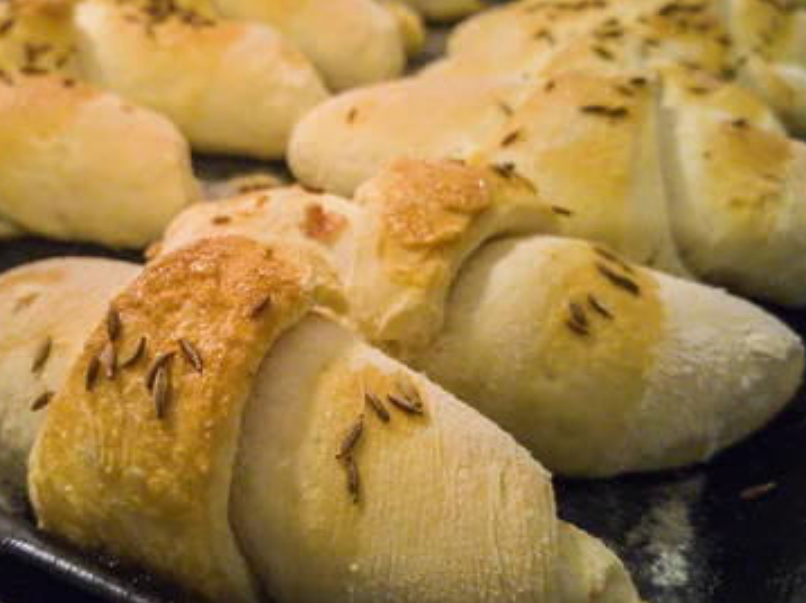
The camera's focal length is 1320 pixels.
the baked croissant at <532, 318> measured length (cm)	11.0
distance camera to the baked croissant at <532, 318> (cm)	23.6
